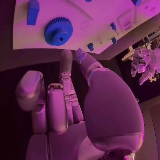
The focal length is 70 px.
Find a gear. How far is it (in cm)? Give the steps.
Position in the image: (58, 30)
Edges: (58, 17), (58, 45)
Apparent span = 45 − 17 = 28 px
Physical span ≈ 4.5 cm
Depth = focal length × physical span ÷ apparent span = 70 × 4.5 ÷ 28 = 11.2 cm
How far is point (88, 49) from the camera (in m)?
0.273
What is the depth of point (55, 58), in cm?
21.9
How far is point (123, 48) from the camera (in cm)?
52.6
